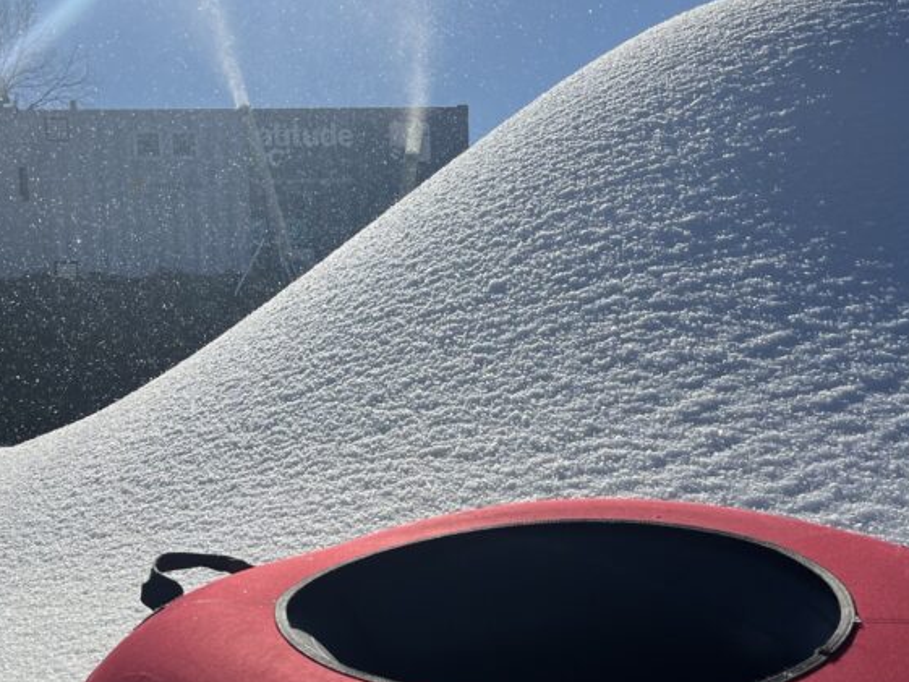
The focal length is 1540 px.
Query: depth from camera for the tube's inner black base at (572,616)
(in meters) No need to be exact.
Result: Estimated at 1.2 m.
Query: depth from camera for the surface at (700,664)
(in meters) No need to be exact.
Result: Estimated at 1.2 m.
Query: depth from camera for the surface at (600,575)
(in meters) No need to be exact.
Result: Estimated at 1.2 m.
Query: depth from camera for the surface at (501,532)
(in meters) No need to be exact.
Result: Estimated at 1.2 m.
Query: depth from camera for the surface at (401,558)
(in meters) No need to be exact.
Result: Estimated at 1.2 m.
